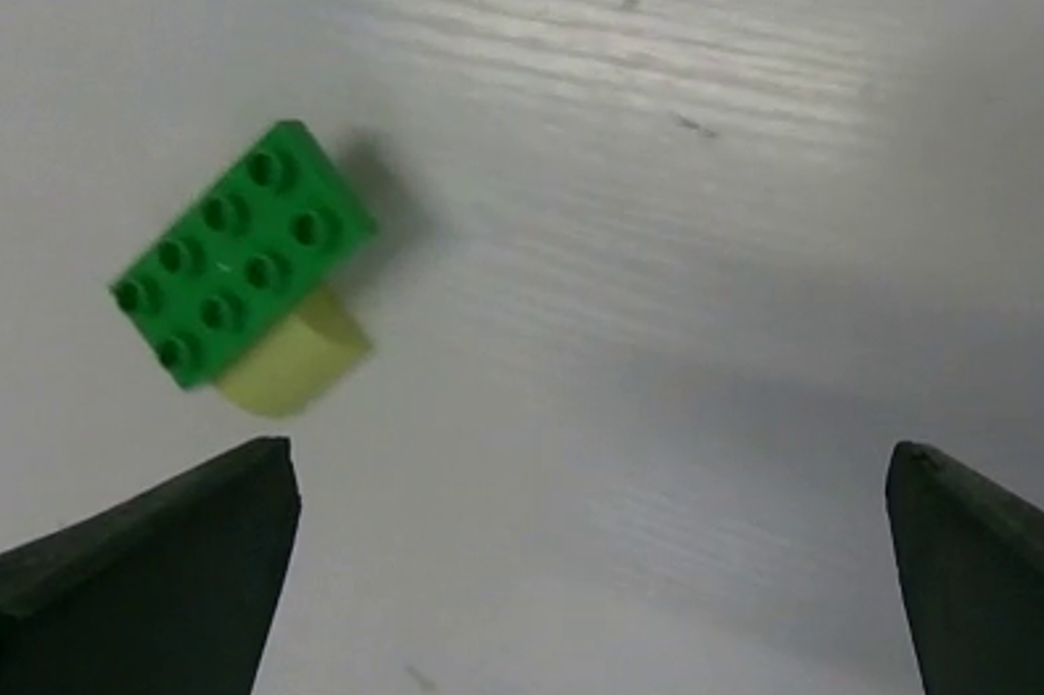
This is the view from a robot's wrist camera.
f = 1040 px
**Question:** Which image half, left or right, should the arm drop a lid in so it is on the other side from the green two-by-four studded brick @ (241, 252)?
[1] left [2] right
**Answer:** 2

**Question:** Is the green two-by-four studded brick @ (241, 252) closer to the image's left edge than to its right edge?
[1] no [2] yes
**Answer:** 2

